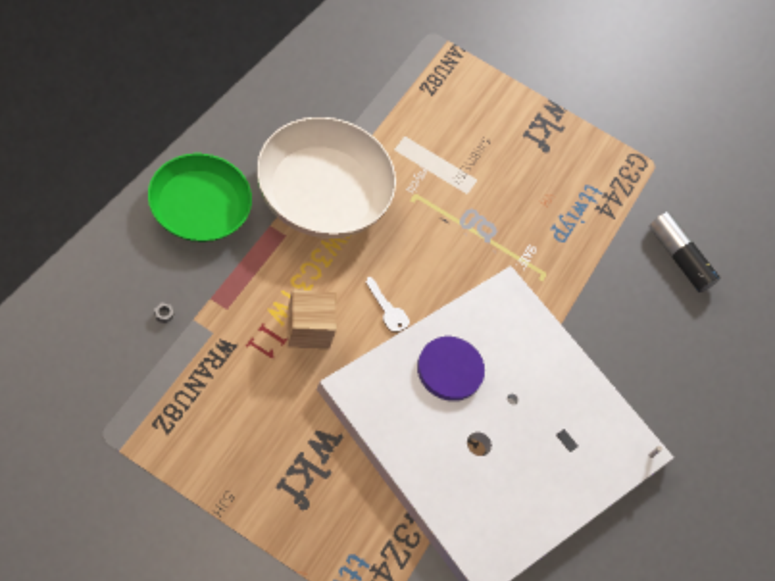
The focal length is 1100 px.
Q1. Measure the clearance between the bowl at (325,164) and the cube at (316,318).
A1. approx. 2 inches

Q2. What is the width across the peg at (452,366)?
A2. approx. 2 inches

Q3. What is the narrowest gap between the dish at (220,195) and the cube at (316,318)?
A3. approx. 3 inches

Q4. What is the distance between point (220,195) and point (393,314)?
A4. approx. 7 inches

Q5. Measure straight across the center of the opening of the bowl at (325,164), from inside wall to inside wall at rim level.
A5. approx. 4 inches

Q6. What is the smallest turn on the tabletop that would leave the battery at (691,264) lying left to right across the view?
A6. approx. 59 degrees

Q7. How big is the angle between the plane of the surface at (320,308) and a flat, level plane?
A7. approx. 0 degrees

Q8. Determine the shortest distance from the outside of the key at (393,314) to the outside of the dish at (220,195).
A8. approx. 4 inches

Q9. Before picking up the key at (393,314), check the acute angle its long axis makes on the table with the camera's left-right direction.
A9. approx. 59 degrees

